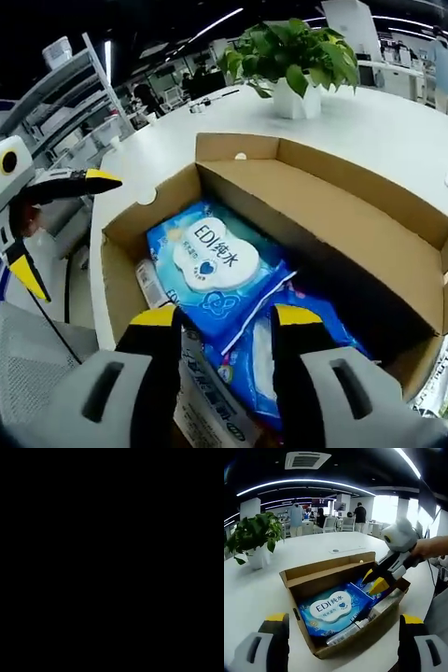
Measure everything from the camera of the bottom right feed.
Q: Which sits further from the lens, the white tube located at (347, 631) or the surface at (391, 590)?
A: surface at (391, 590)
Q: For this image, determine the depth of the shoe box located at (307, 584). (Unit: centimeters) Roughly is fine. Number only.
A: 22
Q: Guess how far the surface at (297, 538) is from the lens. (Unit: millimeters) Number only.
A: 940
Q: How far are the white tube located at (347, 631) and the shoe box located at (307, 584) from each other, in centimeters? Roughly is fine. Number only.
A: 14
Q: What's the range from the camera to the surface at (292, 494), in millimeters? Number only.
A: 4625
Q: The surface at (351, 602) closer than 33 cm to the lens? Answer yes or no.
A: yes
